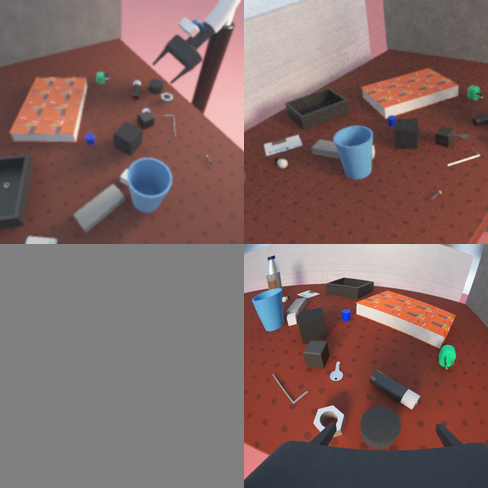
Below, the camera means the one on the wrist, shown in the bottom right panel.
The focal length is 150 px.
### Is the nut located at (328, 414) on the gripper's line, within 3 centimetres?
No.

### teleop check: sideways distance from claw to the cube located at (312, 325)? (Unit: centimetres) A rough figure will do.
That's 13 centimetres to the left.

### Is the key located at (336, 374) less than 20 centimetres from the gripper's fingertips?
Yes.

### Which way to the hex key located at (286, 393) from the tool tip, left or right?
Going by the photo, left.

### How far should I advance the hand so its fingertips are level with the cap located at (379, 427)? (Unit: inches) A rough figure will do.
About 1 inch.

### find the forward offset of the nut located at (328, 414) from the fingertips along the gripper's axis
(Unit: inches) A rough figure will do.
Around 2 inches to go.

